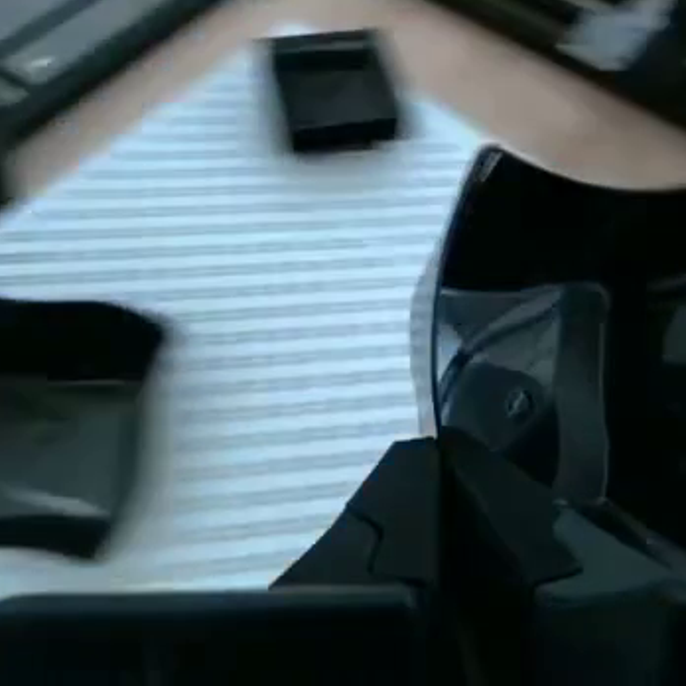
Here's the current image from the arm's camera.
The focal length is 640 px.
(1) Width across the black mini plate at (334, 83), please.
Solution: 5.7 cm
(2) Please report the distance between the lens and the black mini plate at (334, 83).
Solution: 31.5 cm
